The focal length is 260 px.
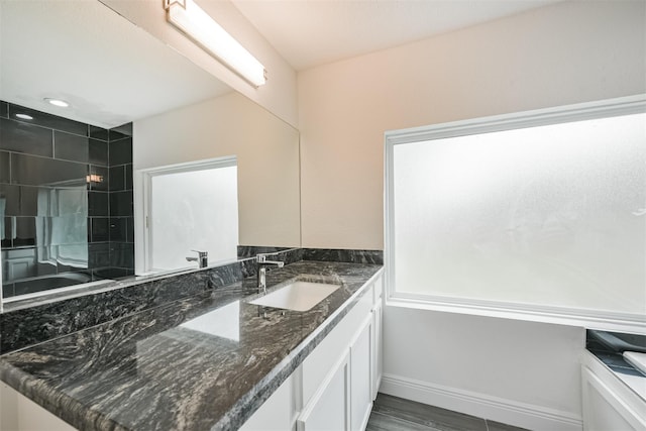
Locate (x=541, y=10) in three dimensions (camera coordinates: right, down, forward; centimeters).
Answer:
(125, -117, 147)

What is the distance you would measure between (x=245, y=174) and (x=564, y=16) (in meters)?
2.02

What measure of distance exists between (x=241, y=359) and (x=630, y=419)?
1.63 meters

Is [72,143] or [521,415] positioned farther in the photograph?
[521,415]

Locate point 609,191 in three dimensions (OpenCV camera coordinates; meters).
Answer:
(1.64, -0.14, 1.48)

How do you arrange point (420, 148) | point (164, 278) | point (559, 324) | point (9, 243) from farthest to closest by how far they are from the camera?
point (420, 148)
point (559, 324)
point (164, 278)
point (9, 243)

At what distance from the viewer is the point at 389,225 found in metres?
1.95

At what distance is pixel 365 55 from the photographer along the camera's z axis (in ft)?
6.13

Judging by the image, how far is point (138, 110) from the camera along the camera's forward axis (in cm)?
100

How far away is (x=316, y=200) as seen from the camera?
204 centimetres

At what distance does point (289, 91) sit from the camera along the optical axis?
1.98 metres

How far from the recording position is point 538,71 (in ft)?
4.88

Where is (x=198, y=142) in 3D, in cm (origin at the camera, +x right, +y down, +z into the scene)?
(-61, -36, 127)

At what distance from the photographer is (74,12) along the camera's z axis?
2.67 feet

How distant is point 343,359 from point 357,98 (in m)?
1.69

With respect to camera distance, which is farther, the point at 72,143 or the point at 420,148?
the point at 420,148

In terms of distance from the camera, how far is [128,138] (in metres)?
0.96

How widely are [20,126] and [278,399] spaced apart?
3.20ft

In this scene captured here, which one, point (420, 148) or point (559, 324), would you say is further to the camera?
point (420, 148)

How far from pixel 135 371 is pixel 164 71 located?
112 centimetres

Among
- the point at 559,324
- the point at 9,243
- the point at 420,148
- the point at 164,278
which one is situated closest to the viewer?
the point at 9,243

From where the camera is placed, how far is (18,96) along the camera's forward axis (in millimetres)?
689

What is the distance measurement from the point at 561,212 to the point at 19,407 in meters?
2.41
